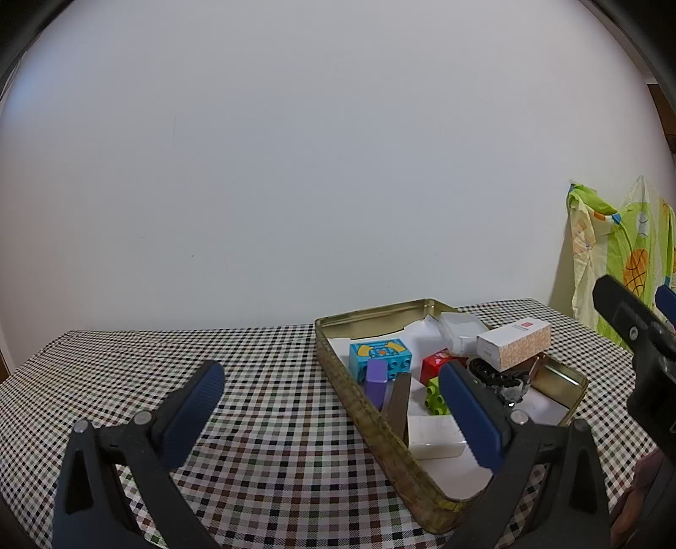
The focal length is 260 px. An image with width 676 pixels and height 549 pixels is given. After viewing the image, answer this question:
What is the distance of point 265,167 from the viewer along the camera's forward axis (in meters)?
0.37

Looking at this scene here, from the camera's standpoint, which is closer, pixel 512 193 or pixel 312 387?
pixel 312 387

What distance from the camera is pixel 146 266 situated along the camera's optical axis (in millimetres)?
401

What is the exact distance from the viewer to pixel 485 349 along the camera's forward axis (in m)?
0.20

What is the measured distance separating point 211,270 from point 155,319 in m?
0.18

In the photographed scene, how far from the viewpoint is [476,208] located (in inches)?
16.08

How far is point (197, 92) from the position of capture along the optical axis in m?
0.31

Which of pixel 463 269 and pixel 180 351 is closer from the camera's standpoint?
pixel 180 351

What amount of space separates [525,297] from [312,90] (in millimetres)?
609

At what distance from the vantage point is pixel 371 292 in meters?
0.44

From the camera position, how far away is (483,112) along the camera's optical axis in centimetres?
34.9

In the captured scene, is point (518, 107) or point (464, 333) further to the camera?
point (518, 107)

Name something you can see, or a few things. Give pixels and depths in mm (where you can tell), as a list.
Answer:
- gold tin tray (372, 427): 170 mm
- purple block (377, 380): 213 mm
- patterned box (513, 342): 183 mm
- red brick (437, 365)
- blue brick (381, 353): 263 mm
- white charger (435, 437): 157 mm

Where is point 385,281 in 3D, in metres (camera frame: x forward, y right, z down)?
(0.440, 0.093, -0.008)

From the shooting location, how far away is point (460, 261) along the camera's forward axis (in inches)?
17.21

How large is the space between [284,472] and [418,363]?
0.662 ft

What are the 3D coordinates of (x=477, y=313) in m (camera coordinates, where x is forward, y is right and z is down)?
(0.426, 0.271, 0.049)
